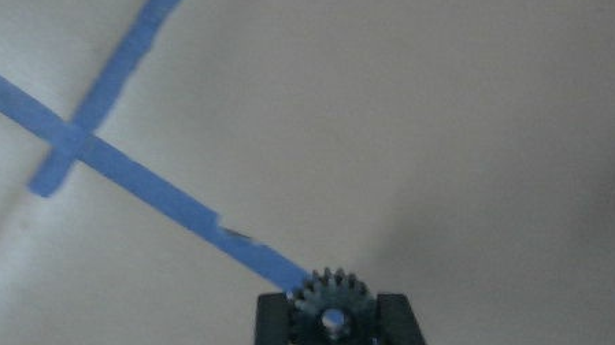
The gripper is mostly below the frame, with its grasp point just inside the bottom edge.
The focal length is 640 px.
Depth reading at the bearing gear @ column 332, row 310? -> About 5.8 inches
